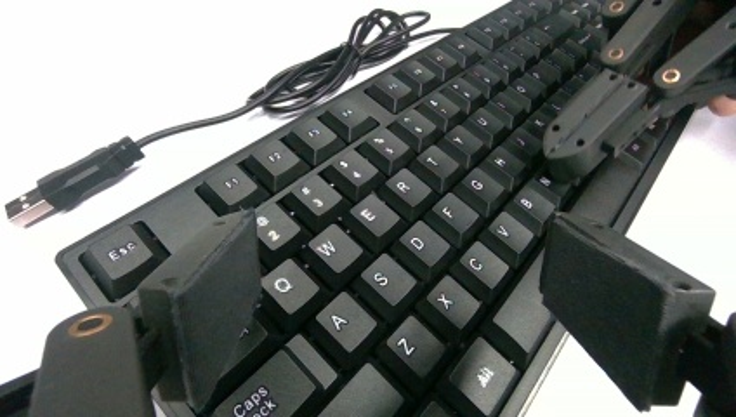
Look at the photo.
[request] How wide do my fingers need to spread to hold the USB plug @ (63, 188)?
[reply] 12 mm
[request] Compute the depth of the USB plug @ (63, 188) in camera coordinates.
Options: 75 mm | 233 mm | 132 mm
[reply] 132 mm
